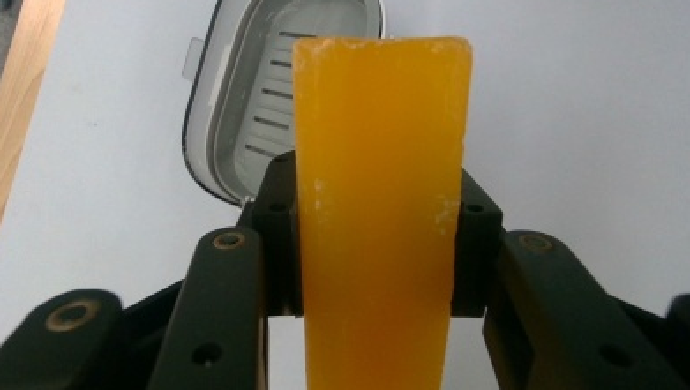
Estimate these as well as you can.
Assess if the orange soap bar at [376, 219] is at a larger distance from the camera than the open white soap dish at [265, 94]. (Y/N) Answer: N.
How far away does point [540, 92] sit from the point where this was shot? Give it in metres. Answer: 0.213 metres.
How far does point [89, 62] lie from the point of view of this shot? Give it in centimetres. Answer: It's about 26.6 centimetres away.
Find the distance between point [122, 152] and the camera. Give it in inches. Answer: Point [122, 152] sits about 10.3 inches away.
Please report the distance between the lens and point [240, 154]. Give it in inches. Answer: Estimated at 8.6 inches.
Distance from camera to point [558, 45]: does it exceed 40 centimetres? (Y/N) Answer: N.
